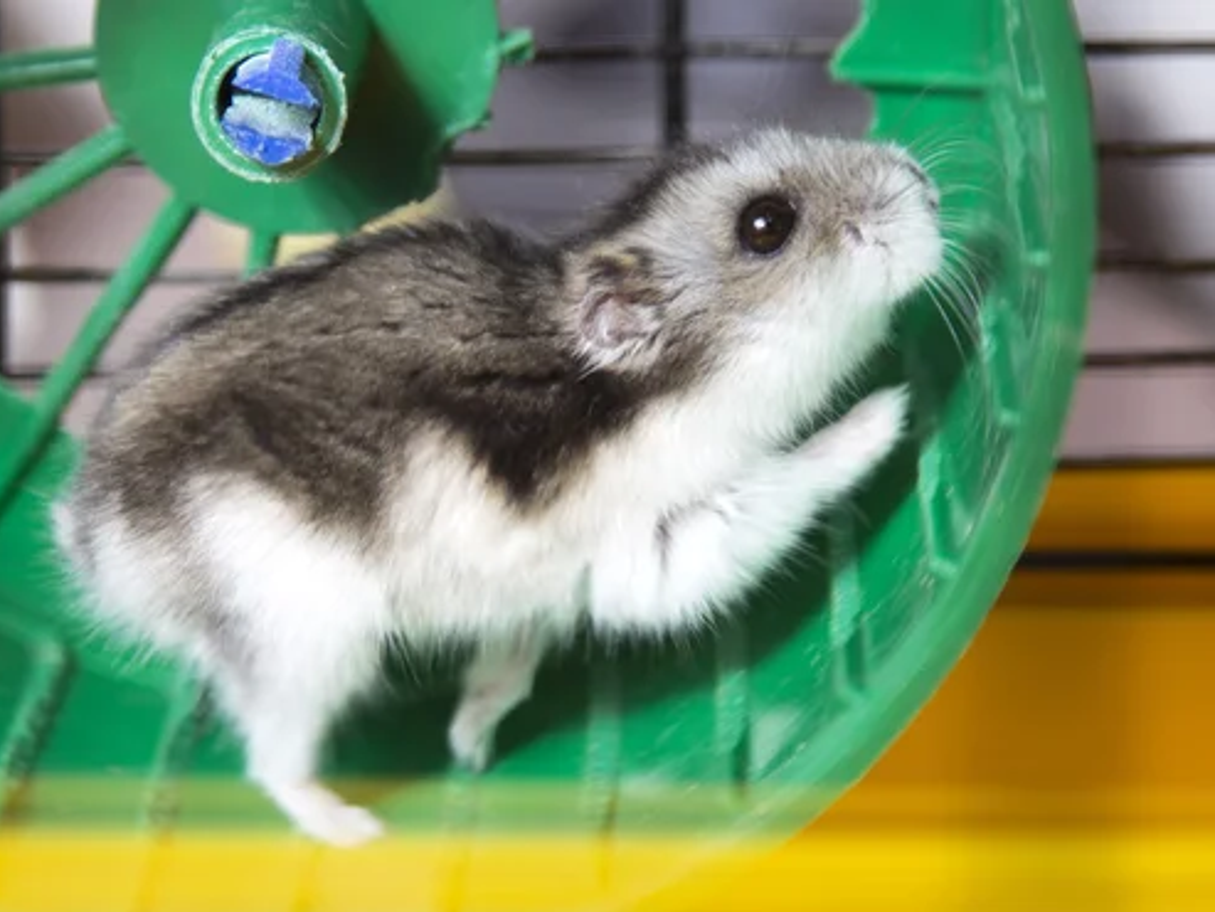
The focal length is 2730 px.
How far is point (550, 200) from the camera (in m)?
0.297
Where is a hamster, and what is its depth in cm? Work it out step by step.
Location: (499, 442)
Edges: (99, 612), (942, 250)
Size in the image = sqrt((942 - 99)^2 + (612 - 250)^2) = 917 px
True size: about 8.2 cm
Depth = focal length * true size / size in the image = 2730 * 8.2 / 917 = 24.4 cm
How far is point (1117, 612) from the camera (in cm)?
29.0
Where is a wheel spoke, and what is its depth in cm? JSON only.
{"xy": [75, 366], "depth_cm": 26.7}
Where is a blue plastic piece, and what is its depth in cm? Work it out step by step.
Location: (272, 107)
Edges: (267, 166), (279, 38)
Size in the image = sqrt((279 - 267)^2 + (166 - 38)^2) = 129 px
True size: about 1.1 cm
Depth = focal length * true size / size in the image = 2730 * 1.1 / 129 = 23.3 cm
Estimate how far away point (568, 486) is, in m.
0.242
